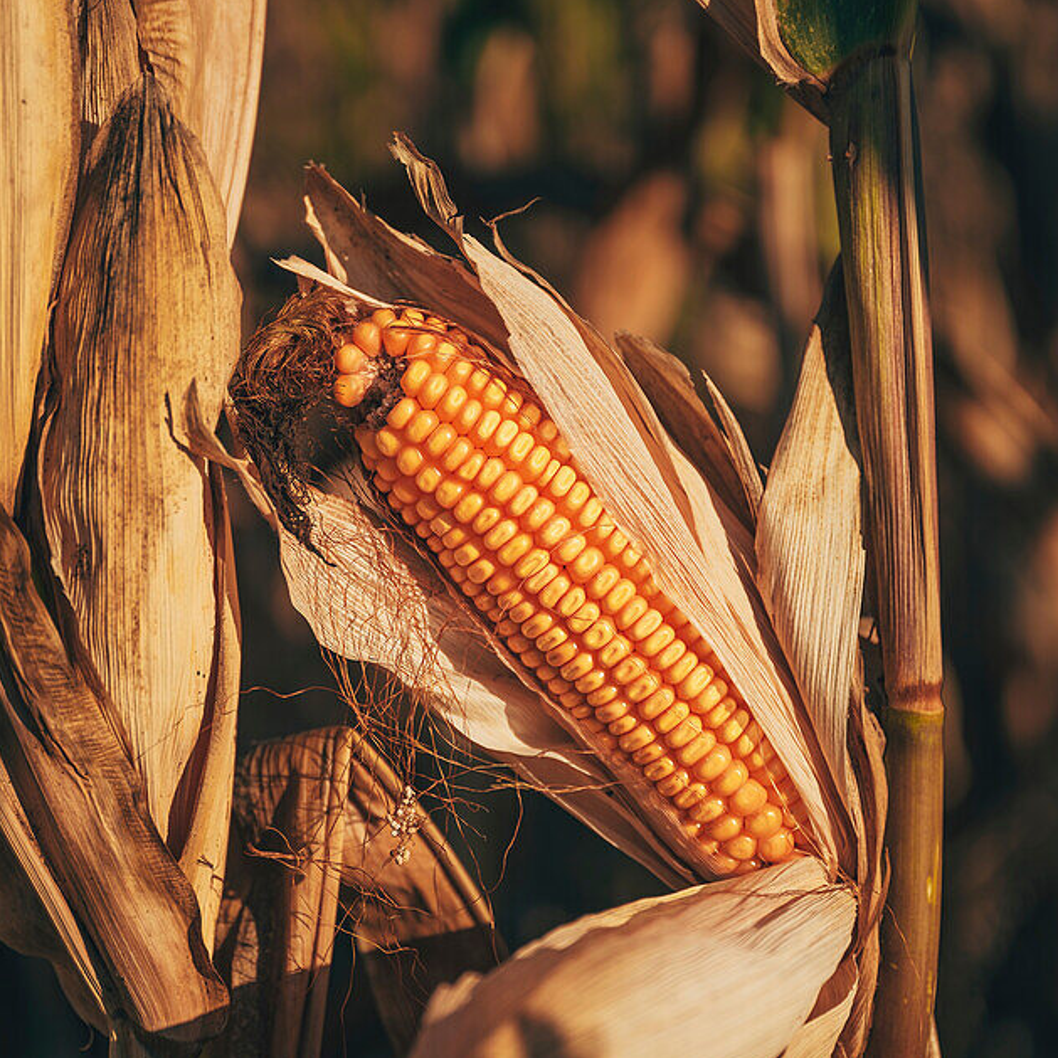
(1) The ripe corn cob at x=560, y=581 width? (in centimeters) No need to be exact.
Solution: 4 cm
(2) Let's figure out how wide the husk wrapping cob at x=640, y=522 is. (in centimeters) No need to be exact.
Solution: Probably around 14 cm.
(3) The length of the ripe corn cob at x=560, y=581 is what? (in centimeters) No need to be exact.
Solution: About 18 cm, I think.
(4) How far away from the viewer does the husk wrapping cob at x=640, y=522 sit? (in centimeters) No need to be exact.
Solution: The depth is 32 cm.
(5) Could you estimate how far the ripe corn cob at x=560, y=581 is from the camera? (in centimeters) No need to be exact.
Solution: 31 cm, roughly.
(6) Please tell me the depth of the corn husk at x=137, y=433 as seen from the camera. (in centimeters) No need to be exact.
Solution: Looks like 30 cm.
